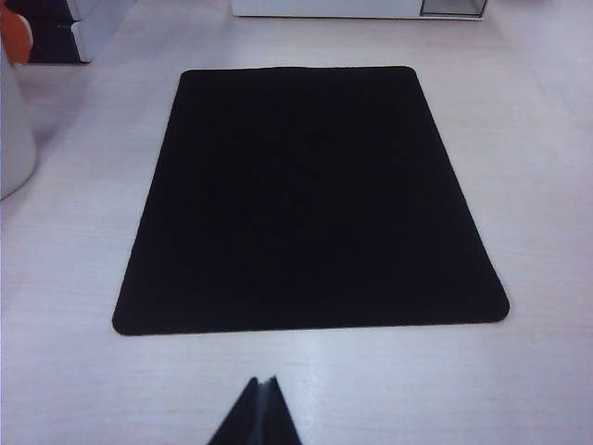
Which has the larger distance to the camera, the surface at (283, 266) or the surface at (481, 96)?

The surface at (481, 96).

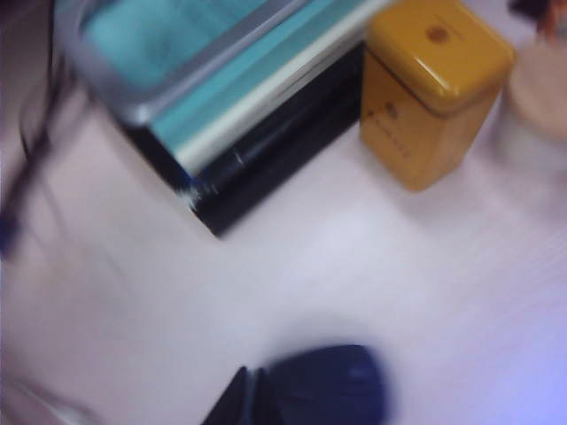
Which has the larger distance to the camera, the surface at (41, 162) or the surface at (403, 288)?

The surface at (41, 162).

